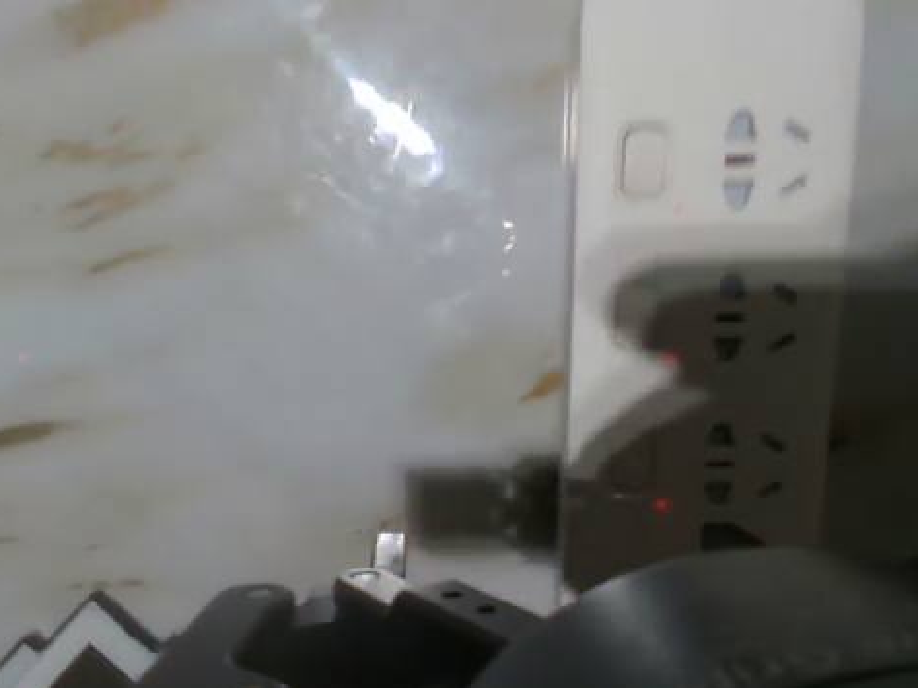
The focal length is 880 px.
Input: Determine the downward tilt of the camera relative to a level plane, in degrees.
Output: 80°
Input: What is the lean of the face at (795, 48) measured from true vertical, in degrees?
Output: 89°
